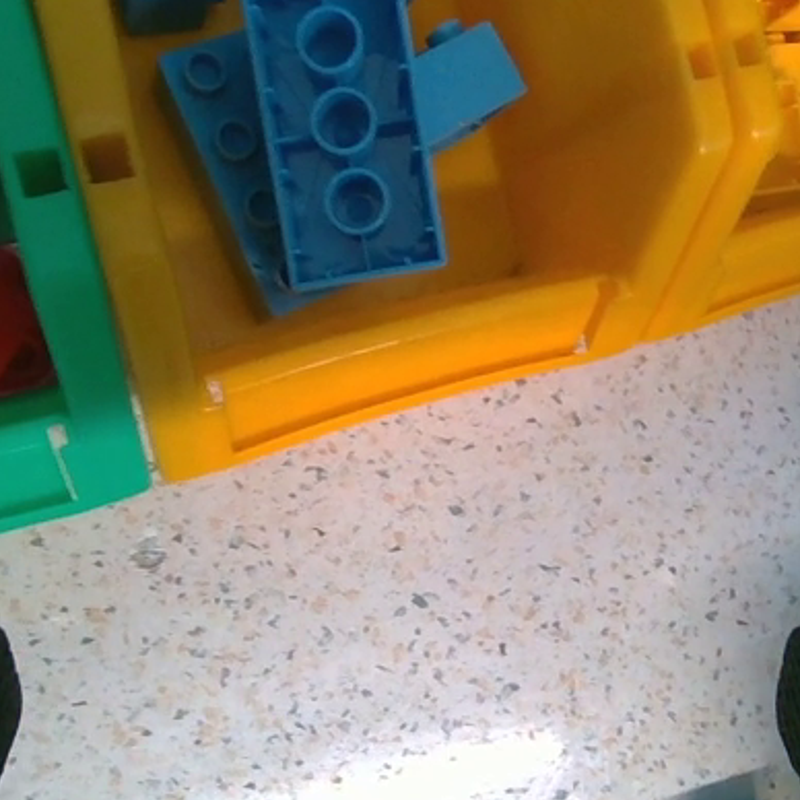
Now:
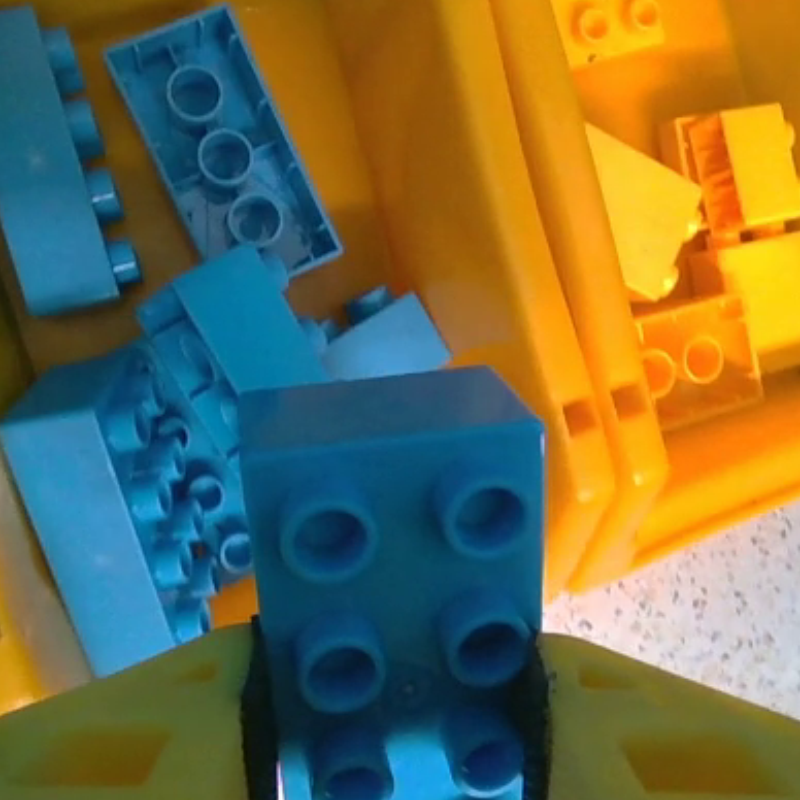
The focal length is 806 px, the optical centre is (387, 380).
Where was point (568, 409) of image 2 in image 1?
[691, 53]
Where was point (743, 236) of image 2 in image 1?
[788, 37]
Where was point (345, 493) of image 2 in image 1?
moved
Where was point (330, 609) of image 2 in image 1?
moved
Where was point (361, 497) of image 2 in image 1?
moved
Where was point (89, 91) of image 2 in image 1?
out of view
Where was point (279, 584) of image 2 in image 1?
moved
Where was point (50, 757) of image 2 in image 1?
on the gripper
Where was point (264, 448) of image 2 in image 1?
moved
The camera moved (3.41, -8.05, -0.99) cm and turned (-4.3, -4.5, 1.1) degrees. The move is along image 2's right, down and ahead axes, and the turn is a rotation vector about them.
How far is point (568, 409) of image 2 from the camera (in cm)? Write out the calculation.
In image 1: (691, 53)
Lens distortion: small
Without the rotation = (691, 53) rotated by (4.3, 4.5, -1.1) degrees = (771, -40)
Disparity in y = -40 - 409 = -449 px
Pixels from centre = -40 - 380 = -420 px
Depth = (focal length * move down - pixels from centre * move ahead) / disparity = (806 * (-8.05) - (-420) * (-0.99)) / (-449) = (-6488.3 - 415.8) / (-449) = -6904.1 / (-449) = 15.4 cm
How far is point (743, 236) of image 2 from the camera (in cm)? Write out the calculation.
In image 1: (788, 37)
Lens distortion: small
Without the rotation = (788, 37) rotated by (4.3, 4.5, -1.1) degrees = (880, -64)
Disparity in y = -64 - 236 = -300 px
Pixels from centre = -64 - 380 = -444 px
Depth = (focal length * move down - pixels from centre * move ahead) / disparity = (806 * (-8.05) - (-444) * (-0.99)) / (-300) = (-6488.3 - 439.56) / (-300) = -6927.86 / (-300) = 23.1 cm
